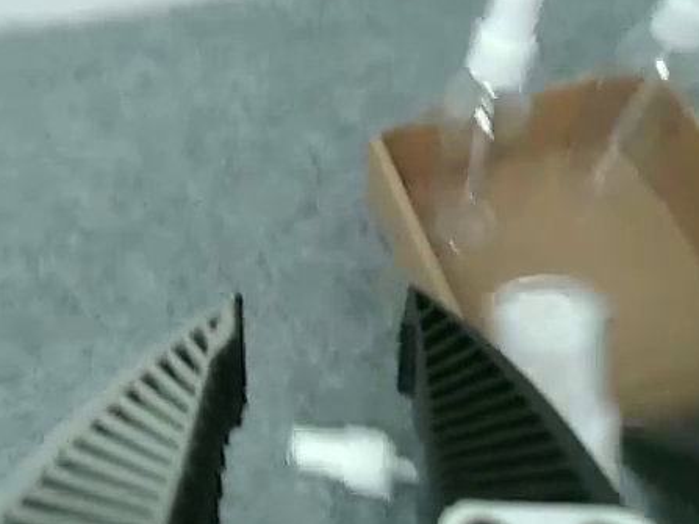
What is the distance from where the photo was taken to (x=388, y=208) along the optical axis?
0.375m

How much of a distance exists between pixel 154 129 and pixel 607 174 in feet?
0.928

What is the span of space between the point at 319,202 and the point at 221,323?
0.301 metres

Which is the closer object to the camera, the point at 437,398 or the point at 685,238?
the point at 437,398

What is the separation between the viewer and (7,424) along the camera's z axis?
1.129ft

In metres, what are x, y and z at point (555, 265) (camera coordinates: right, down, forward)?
(0.114, 0.001, 0.398)

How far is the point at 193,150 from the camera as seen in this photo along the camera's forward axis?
44.0 cm

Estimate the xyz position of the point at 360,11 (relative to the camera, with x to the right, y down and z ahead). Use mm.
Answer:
(8, -184, 510)

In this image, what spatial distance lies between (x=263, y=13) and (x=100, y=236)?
212mm

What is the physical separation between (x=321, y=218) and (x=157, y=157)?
0.116 meters

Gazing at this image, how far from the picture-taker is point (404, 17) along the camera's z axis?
1.665ft

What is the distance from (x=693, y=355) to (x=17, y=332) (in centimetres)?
35.1

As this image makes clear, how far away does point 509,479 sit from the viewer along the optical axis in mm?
87

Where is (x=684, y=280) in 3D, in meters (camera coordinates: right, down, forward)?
(0.181, 0.010, 0.393)

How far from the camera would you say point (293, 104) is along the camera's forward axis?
0.459m

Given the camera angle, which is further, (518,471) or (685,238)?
(685,238)

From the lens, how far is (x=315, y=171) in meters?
0.430

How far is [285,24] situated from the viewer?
50.1cm

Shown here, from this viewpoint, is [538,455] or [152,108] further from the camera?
[152,108]

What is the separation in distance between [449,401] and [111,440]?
0.046 metres

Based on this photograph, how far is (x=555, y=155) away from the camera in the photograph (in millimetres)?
437
